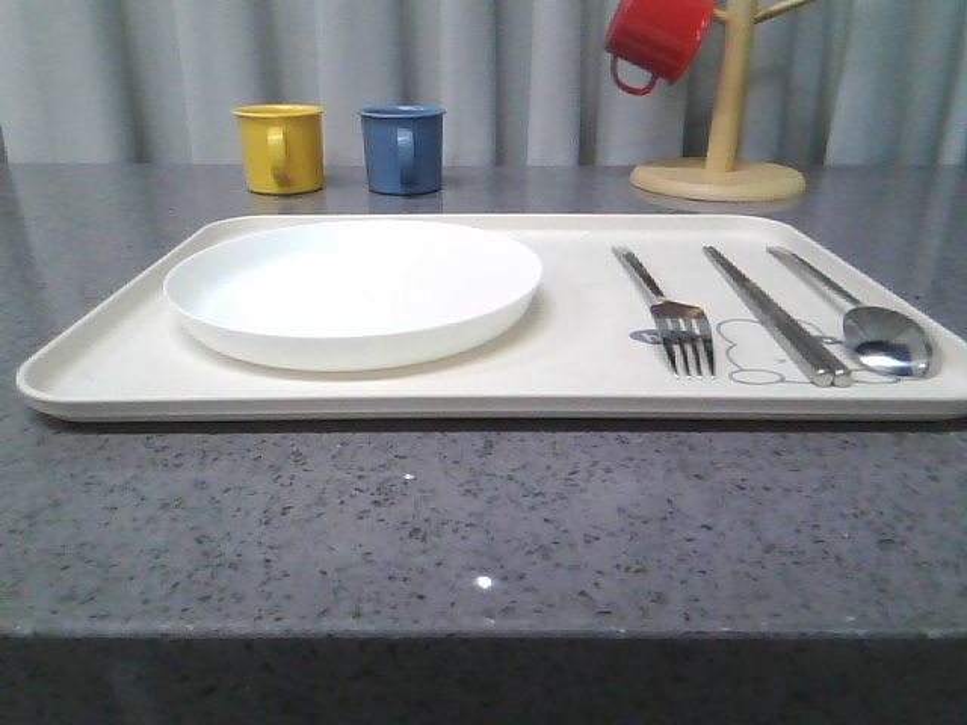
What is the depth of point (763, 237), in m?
0.492
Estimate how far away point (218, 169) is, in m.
0.776
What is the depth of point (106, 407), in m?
0.264
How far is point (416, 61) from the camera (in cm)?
80.2
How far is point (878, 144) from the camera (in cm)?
77.9
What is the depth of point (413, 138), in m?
0.610
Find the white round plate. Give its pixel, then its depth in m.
(244, 286), 0.408 m
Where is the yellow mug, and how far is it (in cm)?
(281, 142), 60.6 cm
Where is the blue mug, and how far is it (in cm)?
(404, 141), 60.5 cm
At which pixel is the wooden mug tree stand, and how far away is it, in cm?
(719, 178), 66.2 cm
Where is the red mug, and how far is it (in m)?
(662, 37), 0.605 m
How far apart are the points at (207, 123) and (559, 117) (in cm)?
35.8
